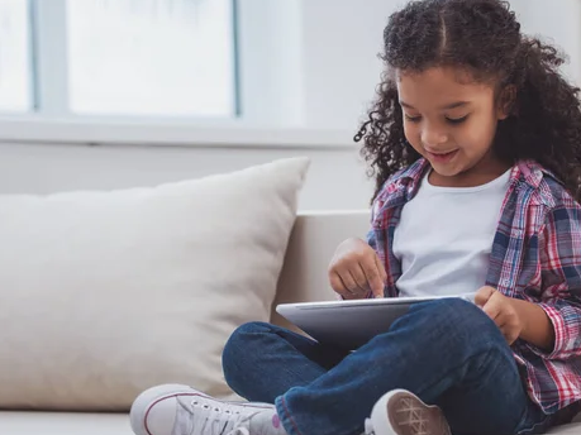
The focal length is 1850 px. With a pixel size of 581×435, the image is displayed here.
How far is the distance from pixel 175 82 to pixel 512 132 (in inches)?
82.1

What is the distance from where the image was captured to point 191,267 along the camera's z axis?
2.75 meters

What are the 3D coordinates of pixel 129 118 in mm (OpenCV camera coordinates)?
(-358, -221, 4115)

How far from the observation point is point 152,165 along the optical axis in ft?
11.4

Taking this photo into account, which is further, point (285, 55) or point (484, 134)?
point (285, 55)

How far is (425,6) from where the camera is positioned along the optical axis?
2.43 metres

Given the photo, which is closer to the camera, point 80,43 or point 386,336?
point 386,336

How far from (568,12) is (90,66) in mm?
1183

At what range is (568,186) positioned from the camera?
94.6 inches

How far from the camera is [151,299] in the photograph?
8.84ft

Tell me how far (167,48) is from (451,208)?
2098mm

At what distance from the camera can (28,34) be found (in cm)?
412

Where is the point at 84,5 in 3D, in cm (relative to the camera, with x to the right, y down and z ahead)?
(-47, -49, 424)

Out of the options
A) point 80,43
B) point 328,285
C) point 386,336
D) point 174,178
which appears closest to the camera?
point 386,336

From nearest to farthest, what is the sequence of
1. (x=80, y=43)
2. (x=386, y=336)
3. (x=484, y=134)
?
1. (x=386, y=336)
2. (x=484, y=134)
3. (x=80, y=43)

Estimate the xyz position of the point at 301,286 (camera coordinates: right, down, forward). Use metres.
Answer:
(0.02, 0.11, 2.90)

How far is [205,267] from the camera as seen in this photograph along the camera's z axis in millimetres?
2764

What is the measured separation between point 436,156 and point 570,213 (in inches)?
7.7

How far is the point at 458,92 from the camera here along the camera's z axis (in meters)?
2.33

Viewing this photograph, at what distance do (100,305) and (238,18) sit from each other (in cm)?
198

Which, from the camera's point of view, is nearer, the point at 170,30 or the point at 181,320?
the point at 181,320

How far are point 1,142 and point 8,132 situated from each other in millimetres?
30

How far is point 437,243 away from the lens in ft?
8.01
